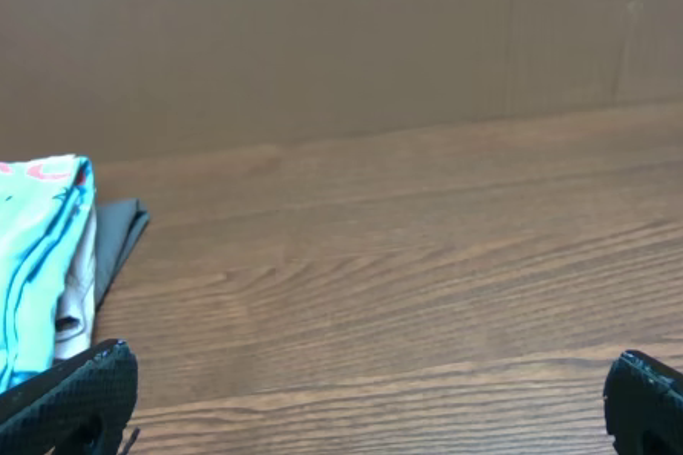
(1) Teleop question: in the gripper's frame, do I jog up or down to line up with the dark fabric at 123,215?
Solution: down
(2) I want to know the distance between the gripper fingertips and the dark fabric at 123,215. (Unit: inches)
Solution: about 16.2 in
